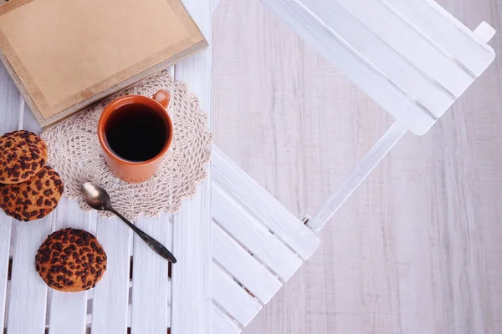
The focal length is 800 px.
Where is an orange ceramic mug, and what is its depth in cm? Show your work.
Location: (135, 135)
Edges: (124, 180), (145, 97)
Apparent size = √((145 - 124)² + (180 - 97)²) = 86 px
Real size ≈ 9.3 cm
Distance from the camera = focal length · real size / apparent size = 800 · 9.3 / 86 = 86.5 cm
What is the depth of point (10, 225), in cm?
91.3
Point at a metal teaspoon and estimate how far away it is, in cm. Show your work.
Location: (105, 205)
Edges: (82, 184), (176, 261)
Apparent size = √((176 - 82)² + (261 - 184)²) = 122 px
Real size ≈ 13.9 cm
Distance from the camera = focal length · real size / apparent size = 800 · 13.9 / 122 = 91.1 cm
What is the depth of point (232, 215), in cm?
107.5
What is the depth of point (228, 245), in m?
1.06
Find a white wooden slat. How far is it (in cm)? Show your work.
Location: (263, 204)
Edges: (212, 159), (313, 251)
Apparent size = √((313 - 212)² + (251 - 159)²) = 137 px
Real size ≈ 18.6 cm
Distance from the camera = focal length · real size / apparent size = 800 · 18.6 / 137 = 108.6 cm
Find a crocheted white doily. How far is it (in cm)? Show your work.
Location: (171, 171)
Edges: (51, 164), (210, 144)
Apparent size = √((210 - 51)² + (164 - 144)²) = 160 px
Real size ≈ 18.7 cm
Distance from the camera = focal length · real size / apparent size = 800 · 18.7 / 160 = 93.5 cm
